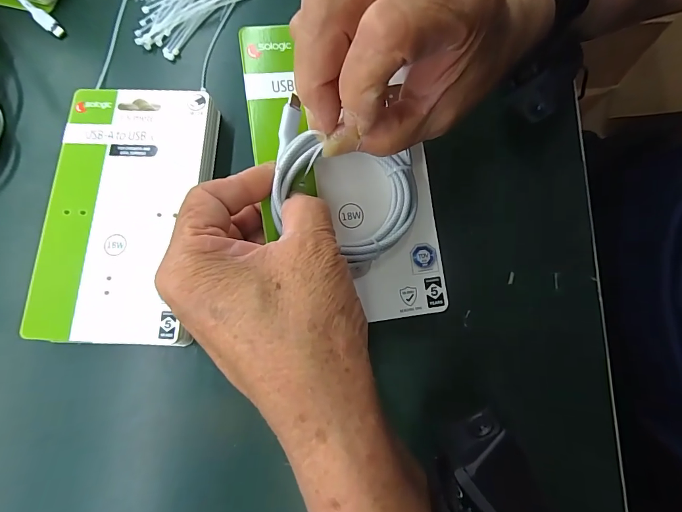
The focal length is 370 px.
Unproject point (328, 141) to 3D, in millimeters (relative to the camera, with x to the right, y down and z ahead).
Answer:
(-6, -53, 175)

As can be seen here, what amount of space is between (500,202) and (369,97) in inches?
7.27

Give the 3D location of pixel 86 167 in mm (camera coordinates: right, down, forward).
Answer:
(-176, -61, 259)

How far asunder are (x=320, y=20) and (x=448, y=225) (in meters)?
0.186

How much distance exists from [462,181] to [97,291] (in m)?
0.270

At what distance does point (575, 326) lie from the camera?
0.252m

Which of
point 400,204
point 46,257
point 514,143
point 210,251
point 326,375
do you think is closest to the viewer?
point 326,375

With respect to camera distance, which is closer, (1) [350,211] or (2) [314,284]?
(2) [314,284]

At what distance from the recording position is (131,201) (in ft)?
0.832

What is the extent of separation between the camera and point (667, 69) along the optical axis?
876 millimetres

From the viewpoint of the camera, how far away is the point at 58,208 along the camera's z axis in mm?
251

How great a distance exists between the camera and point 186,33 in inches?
12.12

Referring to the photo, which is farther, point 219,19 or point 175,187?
point 219,19

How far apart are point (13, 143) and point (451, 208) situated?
13.76 inches

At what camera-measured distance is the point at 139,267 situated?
9.58 inches

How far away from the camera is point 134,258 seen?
0.245m

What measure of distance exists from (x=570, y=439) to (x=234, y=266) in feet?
0.759

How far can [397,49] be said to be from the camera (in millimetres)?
129

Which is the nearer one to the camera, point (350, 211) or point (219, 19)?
point (350, 211)

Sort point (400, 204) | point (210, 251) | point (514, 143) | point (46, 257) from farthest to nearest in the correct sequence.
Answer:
point (514, 143) > point (46, 257) > point (400, 204) > point (210, 251)

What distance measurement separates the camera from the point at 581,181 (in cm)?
27.7

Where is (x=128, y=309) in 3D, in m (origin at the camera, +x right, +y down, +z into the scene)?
(-0.135, 0.034, 0.237)
